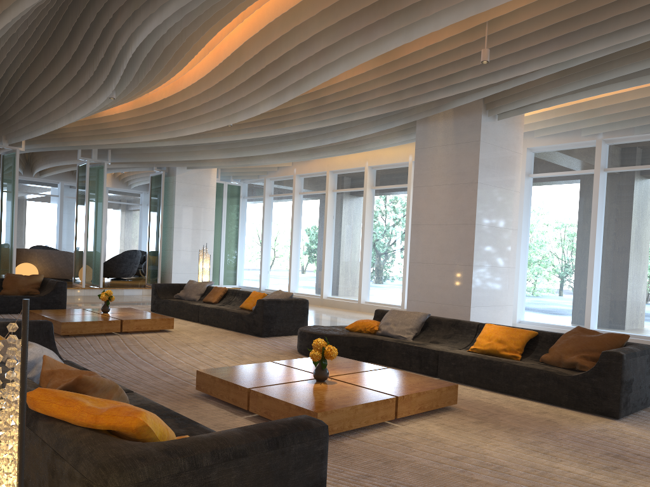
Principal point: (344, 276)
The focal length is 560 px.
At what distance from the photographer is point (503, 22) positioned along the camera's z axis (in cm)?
610

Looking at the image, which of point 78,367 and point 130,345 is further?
point 130,345

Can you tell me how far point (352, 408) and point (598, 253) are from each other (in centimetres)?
729

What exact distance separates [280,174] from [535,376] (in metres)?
11.9

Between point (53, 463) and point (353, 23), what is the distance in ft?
17.5

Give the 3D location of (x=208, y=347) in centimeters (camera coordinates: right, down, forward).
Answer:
(-178, 93, 735)

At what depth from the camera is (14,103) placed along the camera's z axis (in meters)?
11.3

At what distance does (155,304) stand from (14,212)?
4857 millimetres

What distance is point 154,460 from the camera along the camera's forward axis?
71.3 inches

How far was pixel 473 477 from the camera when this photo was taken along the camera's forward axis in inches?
130

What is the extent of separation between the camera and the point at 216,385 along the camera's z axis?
463 centimetres

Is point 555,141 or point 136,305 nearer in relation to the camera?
point 555,141

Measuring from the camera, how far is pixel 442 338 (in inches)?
265

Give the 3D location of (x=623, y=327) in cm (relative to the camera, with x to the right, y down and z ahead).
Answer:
(468, 87, 945)

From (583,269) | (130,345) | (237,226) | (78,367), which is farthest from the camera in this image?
(237,226)

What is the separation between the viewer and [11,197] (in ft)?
43.1

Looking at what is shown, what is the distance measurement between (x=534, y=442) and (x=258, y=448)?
262 centimetres

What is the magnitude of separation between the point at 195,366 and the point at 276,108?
5.57m

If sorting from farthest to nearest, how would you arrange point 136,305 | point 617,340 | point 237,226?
point 237,226 > point 136,305 > point 617,340

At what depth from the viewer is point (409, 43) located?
23.6 feet

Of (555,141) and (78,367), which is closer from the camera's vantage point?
(78,367)

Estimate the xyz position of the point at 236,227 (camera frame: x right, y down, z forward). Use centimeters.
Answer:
(-332, -148, 1731)

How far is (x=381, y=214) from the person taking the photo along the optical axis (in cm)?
1344
